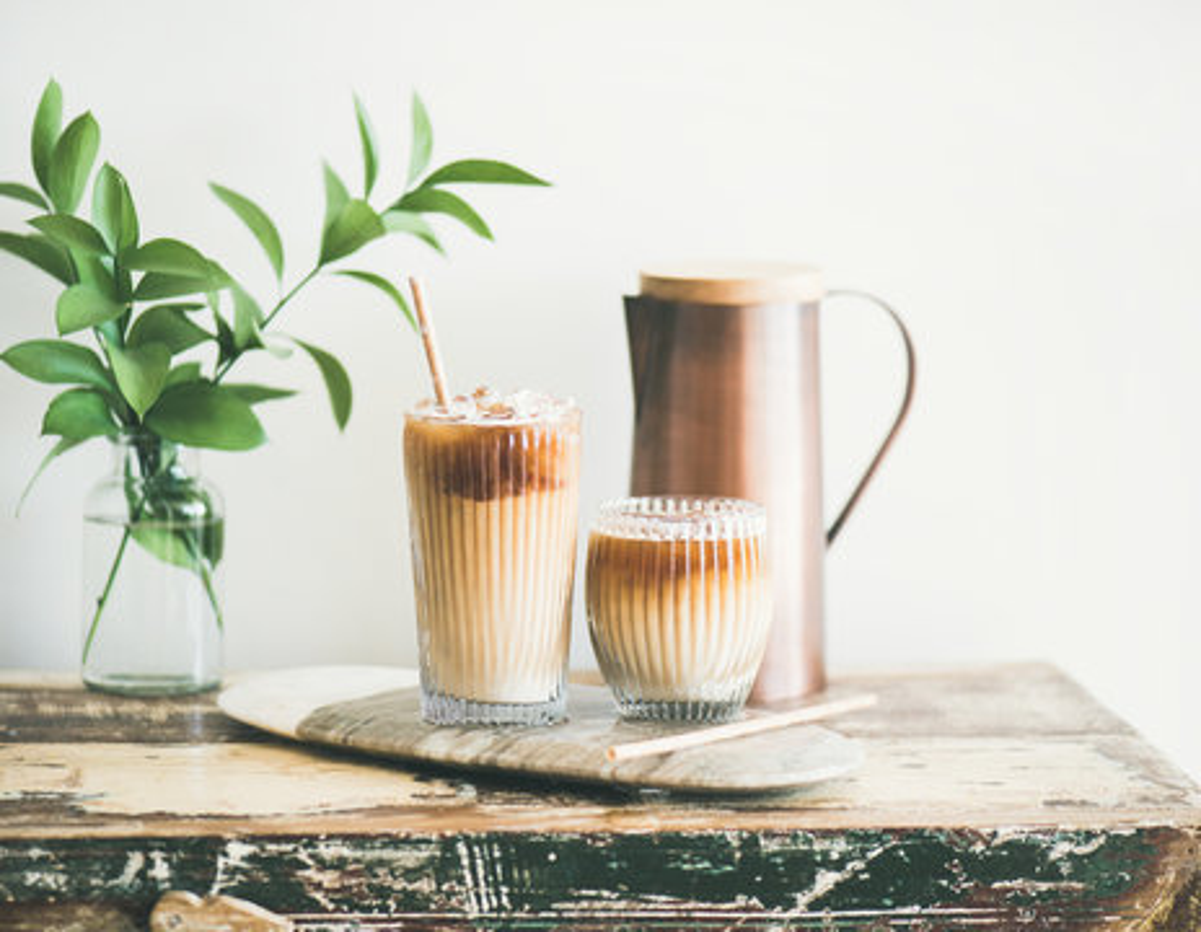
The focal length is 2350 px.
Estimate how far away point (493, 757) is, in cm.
102.1
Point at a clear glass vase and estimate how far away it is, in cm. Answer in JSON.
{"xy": [151, 573], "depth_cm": 116.1}
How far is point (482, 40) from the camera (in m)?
1.241
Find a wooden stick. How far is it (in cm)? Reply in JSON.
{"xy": [738, 728], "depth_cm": 104.7}
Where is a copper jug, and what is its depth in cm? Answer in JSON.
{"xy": [746, 423], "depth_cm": 114.4}
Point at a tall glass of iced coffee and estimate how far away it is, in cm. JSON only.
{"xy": [493, 555], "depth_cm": 104.8}
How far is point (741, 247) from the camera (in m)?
1.261
